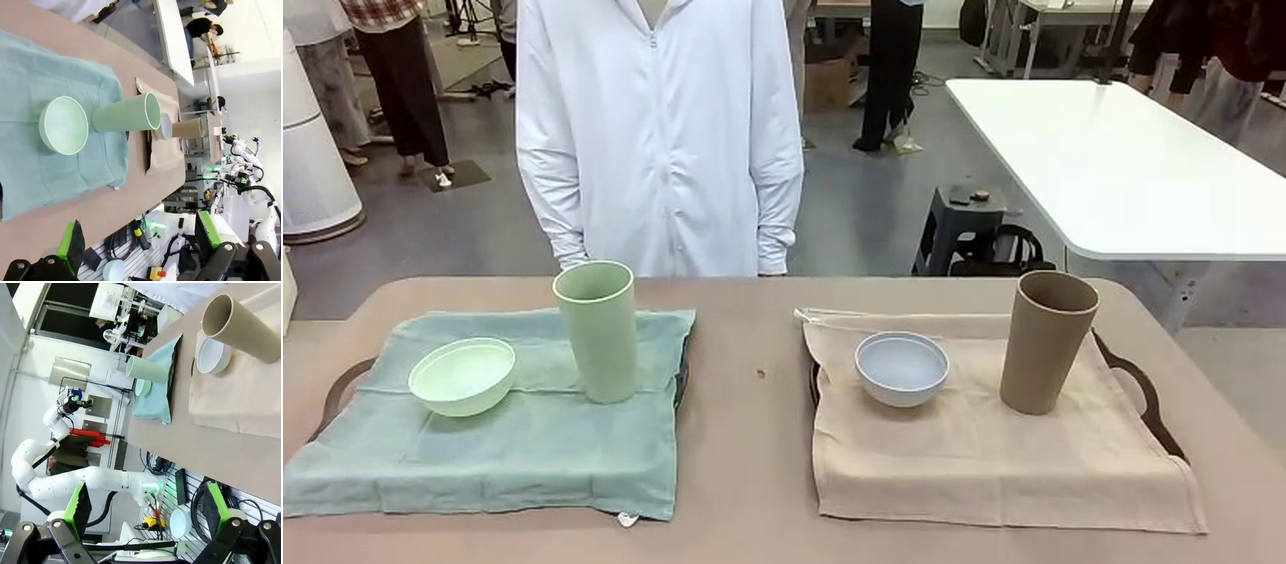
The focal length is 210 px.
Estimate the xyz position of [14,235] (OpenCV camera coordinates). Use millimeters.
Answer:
(-248, 191, 342)

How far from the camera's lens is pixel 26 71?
1.292 feet

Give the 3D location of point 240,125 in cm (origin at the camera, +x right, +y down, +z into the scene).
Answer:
(198.7, -30.0, 390.9)

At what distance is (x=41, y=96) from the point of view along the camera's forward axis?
1.419 feet

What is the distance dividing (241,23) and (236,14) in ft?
0.751

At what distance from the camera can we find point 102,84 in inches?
24.72

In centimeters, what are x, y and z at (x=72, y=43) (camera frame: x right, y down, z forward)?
(-19.6, -29.0, 55.9)

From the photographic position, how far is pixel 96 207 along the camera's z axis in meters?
0.639

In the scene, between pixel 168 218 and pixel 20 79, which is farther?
pixel 168 218

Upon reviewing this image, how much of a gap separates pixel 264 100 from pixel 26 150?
4332 millimetres

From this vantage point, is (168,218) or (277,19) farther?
(277,19)

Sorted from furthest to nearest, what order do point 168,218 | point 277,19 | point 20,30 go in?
point 277,19
point 168,218
point 20,30

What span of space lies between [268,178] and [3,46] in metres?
4.606

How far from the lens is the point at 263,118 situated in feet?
12.214

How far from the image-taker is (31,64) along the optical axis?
0.404 metres

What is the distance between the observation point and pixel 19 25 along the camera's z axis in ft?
1.219

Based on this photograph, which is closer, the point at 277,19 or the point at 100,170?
the point at 100,170

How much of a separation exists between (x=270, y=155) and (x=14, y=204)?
4.426 meters

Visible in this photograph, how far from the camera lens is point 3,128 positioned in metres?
0.342

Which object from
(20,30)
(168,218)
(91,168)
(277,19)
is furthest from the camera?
(277,19)

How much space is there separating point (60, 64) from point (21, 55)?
11.0cm

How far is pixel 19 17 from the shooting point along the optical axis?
371mm

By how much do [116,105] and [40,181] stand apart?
26.0 cm
